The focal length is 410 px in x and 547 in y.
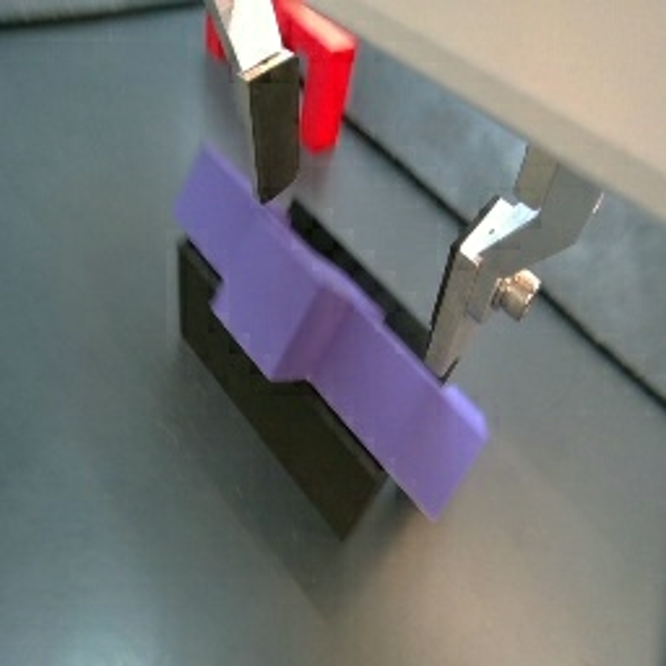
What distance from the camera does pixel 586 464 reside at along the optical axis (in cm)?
24.8

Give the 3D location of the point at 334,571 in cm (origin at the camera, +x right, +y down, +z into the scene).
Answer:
(0.4, 7.8, 18.1)

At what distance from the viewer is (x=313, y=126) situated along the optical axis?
343mm

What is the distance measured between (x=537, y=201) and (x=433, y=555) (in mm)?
143

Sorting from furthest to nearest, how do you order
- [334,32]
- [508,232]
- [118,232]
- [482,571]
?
[334,32]
[118,232]
[482,571]
[508,232]

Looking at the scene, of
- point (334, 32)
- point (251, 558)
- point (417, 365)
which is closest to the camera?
point (417, 365)

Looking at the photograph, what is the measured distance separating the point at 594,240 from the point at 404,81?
7.44 inches

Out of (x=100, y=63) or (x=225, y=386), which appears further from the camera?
(x=100, y=63)

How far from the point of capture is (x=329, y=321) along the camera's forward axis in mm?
150

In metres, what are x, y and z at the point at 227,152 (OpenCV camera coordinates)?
(-0.077, -0.109, 0.320)

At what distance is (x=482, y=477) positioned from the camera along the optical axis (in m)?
0.225

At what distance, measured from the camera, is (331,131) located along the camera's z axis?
13.88 inches

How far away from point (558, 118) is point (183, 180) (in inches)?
10.75

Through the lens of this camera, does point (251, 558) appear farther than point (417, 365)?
Yes

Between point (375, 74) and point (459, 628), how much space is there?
1.133 ft

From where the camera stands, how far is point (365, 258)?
29.6cm

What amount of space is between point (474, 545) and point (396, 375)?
3.81 inches

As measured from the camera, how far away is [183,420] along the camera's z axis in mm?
199

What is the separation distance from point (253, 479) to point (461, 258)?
0.127 m

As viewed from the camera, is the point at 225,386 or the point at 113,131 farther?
the point at 113,131

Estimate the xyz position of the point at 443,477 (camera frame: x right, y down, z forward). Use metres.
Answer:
(0.043, 0.038, 0.147)

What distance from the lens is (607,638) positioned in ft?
0.639

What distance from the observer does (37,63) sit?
318mm
